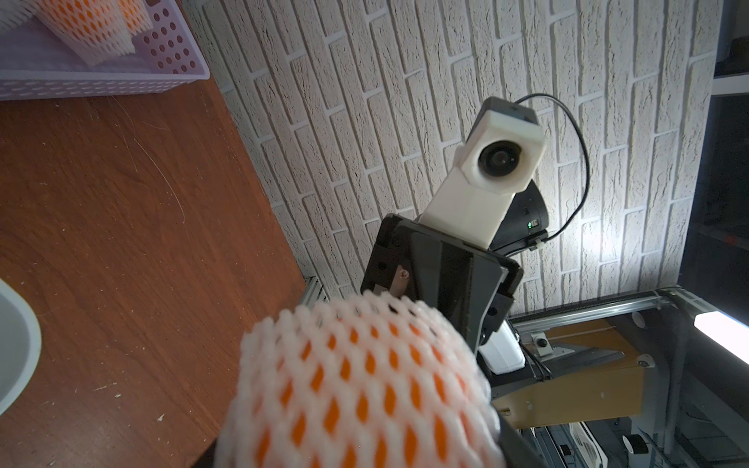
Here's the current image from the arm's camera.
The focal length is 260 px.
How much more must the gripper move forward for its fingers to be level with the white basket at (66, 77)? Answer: roughly 7.5 inches
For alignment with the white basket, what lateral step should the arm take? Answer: left by 9.8 inches
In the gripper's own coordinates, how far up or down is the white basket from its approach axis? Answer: up by 4.1 inches
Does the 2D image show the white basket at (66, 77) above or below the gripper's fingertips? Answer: above
